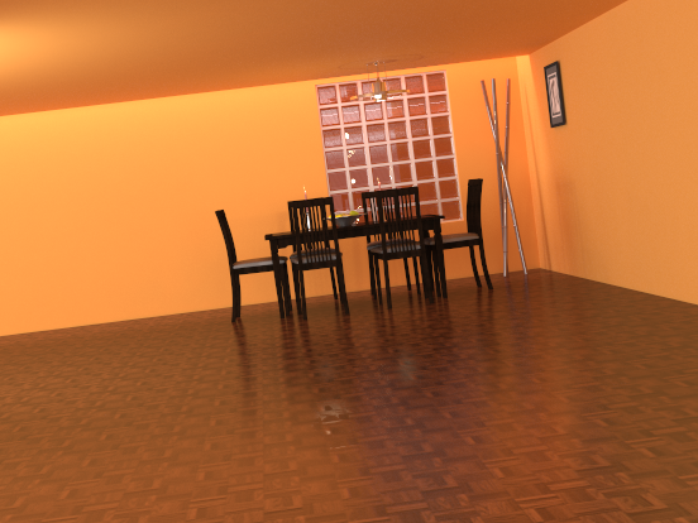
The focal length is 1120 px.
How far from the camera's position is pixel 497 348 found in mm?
5322

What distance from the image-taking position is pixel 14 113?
839 centimetres

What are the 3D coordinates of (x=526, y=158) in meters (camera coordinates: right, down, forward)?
(1.46, -0.85, 9.27)

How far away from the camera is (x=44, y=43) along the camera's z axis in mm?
5408

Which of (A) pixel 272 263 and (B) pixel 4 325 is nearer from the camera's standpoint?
(A) pixel 272 263

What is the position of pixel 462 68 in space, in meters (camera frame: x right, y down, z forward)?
(0.93, -1.58, 9.19)

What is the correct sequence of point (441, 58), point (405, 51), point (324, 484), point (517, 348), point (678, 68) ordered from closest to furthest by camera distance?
1. point (324, 484)
2. point (517, 348)
3. point (678, 68)
4. point (405, 51)
5. point (441, 58)

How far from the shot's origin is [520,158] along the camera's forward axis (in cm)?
926

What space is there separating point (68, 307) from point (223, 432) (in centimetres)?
526

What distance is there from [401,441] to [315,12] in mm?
2608

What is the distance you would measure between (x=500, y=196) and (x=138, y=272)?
298 cm

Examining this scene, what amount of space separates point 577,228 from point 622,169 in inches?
47.8

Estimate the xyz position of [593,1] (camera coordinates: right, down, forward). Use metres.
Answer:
(1.38, -1.47, 6.32)

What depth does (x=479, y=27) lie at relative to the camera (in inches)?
267

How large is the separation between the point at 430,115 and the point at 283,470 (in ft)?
20.1

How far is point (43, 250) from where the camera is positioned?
29.5 feet

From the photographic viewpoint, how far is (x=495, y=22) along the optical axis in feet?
21.8

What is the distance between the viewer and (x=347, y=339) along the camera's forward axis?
6.29 meters

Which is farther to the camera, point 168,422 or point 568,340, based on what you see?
point 568,340

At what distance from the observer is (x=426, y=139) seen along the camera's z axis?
30.2 feet

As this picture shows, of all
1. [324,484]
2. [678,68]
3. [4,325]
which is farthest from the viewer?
[4,325]

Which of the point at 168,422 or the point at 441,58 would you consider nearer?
the point at 168,422

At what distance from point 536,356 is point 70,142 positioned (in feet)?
17.2
